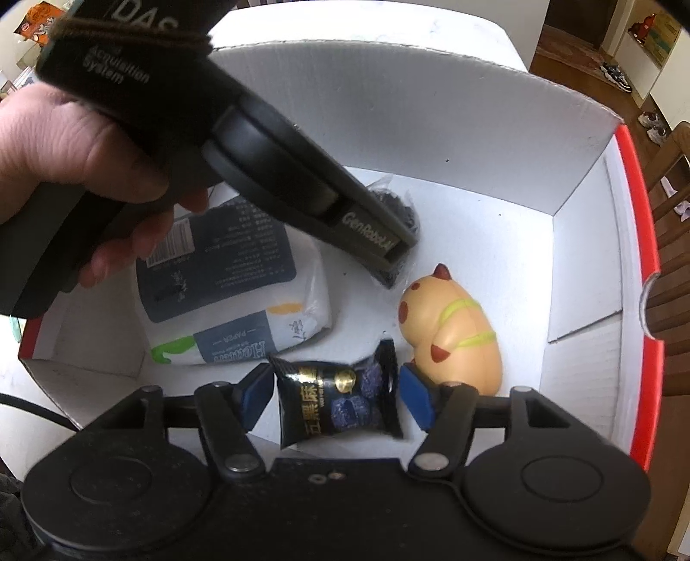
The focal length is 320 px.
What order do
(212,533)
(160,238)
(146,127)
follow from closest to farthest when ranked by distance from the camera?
(212,533) → (146,127) → (160,238)

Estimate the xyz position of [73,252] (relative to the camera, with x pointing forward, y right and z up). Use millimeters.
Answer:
(89, -100, 16)

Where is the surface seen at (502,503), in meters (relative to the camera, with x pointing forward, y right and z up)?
(0.040, 0.027, -0.035)

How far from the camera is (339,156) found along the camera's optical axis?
0.738ft

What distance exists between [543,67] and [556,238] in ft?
6.554

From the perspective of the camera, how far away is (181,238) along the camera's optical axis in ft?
0.510

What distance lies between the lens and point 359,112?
179 mm

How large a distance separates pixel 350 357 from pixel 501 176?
15.7 cm

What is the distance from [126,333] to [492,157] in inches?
10.33

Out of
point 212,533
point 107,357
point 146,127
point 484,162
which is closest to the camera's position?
point 212,533

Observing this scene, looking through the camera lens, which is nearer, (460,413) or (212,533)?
(212,533)

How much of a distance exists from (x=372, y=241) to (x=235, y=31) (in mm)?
490

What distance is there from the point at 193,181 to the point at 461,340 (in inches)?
5.13

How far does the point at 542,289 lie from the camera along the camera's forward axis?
187mm

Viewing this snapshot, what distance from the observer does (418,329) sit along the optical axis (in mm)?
155

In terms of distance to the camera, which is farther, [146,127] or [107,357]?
[107,357]

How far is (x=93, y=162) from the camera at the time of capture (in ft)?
0.200

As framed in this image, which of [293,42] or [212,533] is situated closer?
[212,533]

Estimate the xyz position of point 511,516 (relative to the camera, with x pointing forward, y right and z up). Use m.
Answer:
(0.036, 0.028, -0.035)

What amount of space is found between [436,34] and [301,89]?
280mm

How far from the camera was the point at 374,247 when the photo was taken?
99mm

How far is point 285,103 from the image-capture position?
183 mm

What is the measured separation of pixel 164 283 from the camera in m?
0.159
